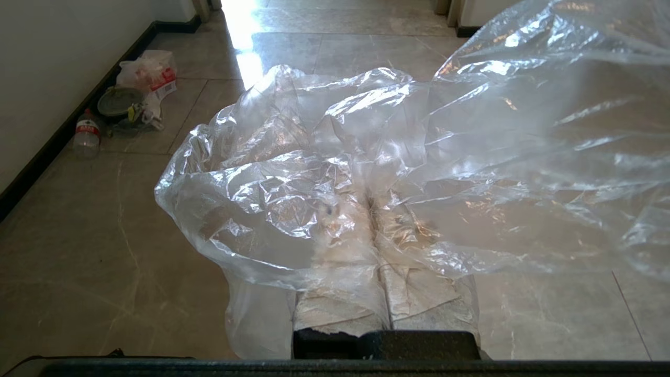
**For this image, determine the depth of the surface at (112, 31).**
50.6 in

**For this image, determine the depth of the surface at (100, 130).**
43.4 in

**For this image, determine the depth of the surface at (165, 109).**
47.1 in

**For this image, determine the depth of the surface at (181, 336).**
27.9 in

